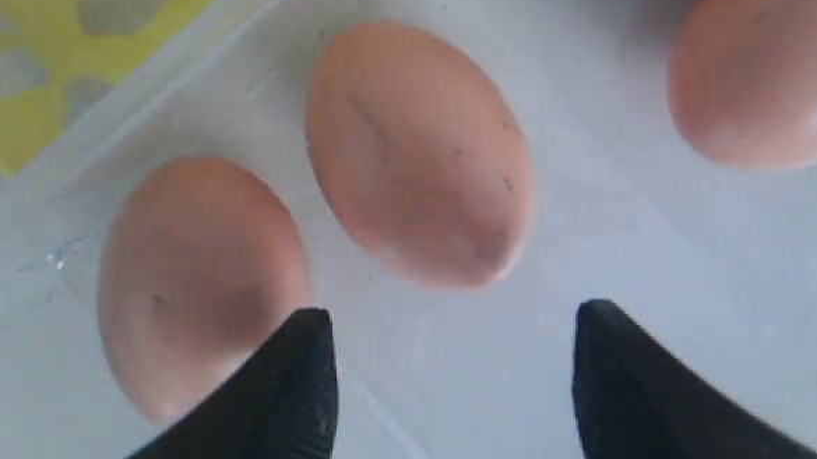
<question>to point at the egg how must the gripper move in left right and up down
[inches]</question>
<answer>0.3 inches to the left and 1.1 inches up</answer>
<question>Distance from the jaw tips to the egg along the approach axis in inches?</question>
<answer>0.7 inches</answer>
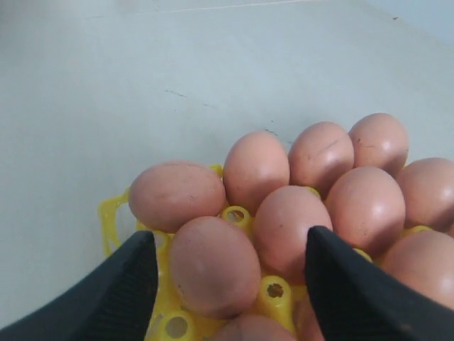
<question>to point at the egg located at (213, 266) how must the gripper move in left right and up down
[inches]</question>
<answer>0.3 inches to the left and 1.1 inches down</answer>
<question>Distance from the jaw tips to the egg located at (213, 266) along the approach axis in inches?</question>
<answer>1.1 inches</answer>
